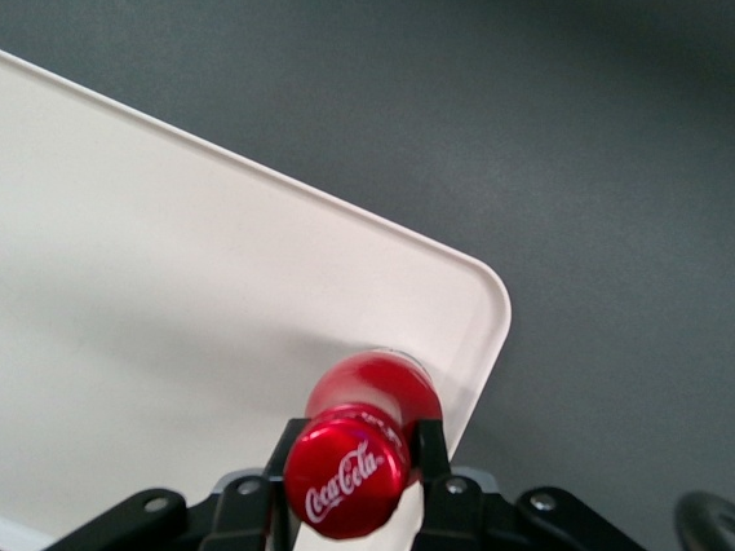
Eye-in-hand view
[request] Suppose a robot drags the tray at (167, 290) a little to the left. Relative to the image, is that toward the centre or away from the centre?
[reply] away from the centre
[request] If only the left half of the picture were blacked out, would the tray at (167, 290) be mostly blacked out too?
[reply] yes
